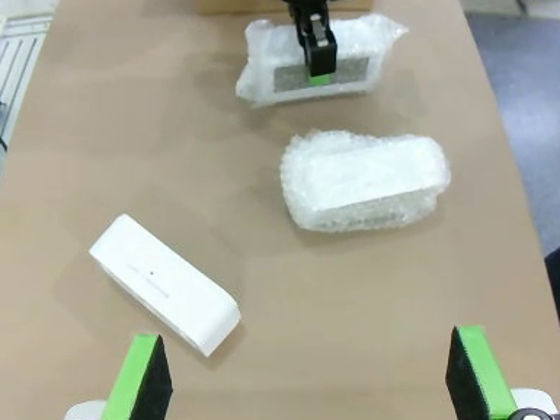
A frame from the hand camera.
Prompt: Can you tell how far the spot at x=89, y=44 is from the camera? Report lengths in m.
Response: 0.667 m.

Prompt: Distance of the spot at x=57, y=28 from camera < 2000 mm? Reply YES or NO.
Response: YES.

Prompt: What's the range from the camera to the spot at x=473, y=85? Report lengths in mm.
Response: 627 mm.

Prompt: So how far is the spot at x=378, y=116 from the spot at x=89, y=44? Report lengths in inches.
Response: 15.7 in.

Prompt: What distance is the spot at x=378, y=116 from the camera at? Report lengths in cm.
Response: 60.0 cm.

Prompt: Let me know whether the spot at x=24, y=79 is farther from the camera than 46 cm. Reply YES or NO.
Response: YES.

